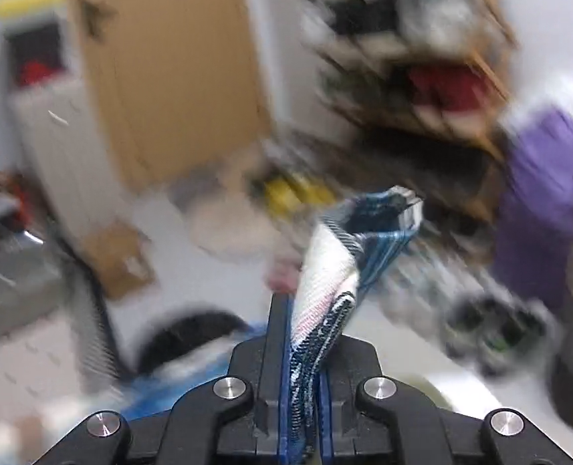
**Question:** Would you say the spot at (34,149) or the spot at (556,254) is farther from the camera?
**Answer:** the spot at (34,149)

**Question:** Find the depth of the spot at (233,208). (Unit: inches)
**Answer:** 65.8in

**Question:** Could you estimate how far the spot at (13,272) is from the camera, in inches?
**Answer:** 45.2in

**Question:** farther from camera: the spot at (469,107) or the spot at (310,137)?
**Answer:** the spot at (310,137)

